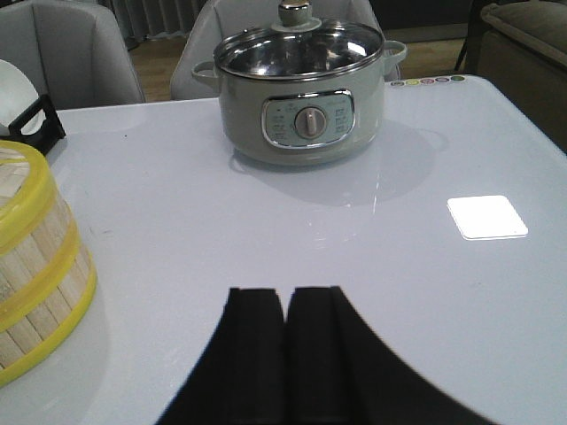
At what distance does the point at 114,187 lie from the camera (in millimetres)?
626

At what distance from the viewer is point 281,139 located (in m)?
0.56

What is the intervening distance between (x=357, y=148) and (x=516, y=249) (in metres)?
0.24

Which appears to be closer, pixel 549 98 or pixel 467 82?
pixel 467 82

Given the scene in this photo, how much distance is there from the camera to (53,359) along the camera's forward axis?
0.40 meters

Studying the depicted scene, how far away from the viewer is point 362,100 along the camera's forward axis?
1.879 feet

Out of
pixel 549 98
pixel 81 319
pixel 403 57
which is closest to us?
pixel 81 319

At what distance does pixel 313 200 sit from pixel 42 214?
0.31 metres

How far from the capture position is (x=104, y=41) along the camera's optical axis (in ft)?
2.94

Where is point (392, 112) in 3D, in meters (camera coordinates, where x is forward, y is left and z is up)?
(0.743, -0.189, 0.152)

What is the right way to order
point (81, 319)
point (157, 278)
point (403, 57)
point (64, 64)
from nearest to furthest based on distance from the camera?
1. point (81, 319)
2. point (157, 278)
3. point (403, 57)
4. point (64, 64)

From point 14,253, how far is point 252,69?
0.38 meters

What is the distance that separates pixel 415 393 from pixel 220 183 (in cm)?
55.3

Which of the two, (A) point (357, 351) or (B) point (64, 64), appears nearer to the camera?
(A) point (357, 351)

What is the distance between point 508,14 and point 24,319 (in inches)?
62.13

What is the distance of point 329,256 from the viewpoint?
1.549 ft

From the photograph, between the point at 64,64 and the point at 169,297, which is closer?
the point at 169,297

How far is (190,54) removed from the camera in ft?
2.98

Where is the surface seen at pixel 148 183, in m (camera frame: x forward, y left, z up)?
(0.627, 0.190, 0.027)

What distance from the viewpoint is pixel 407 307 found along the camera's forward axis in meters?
0.41

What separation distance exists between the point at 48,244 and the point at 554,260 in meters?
0.49

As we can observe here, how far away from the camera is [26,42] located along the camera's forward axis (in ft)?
3.12

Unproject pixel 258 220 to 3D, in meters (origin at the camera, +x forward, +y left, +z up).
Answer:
(0.537, 0.028, -0.022)
